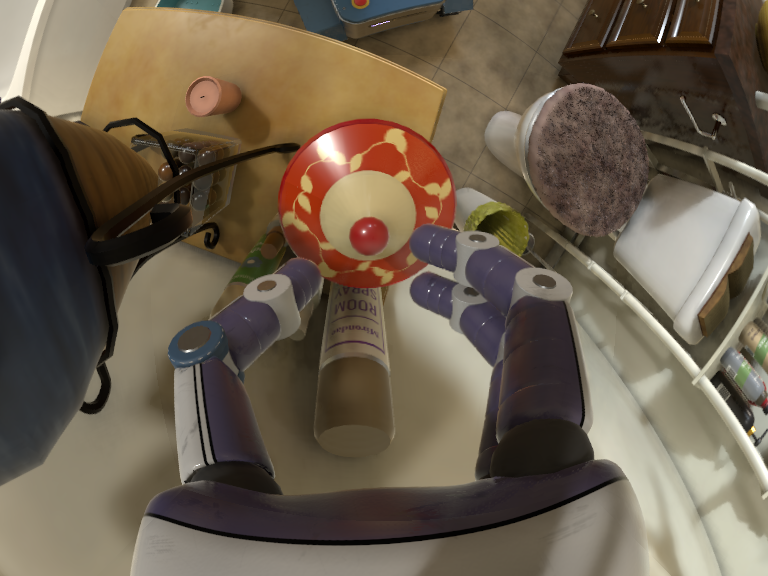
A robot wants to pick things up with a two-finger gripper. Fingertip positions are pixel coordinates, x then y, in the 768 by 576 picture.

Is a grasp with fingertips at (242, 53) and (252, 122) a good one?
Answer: No

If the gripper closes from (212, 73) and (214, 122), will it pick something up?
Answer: Yes

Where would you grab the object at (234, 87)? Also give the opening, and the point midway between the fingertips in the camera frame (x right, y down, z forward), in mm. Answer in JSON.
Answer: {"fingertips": [[210, 125], [221, 69]], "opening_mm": 66, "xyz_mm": [-188, -213, 246]}

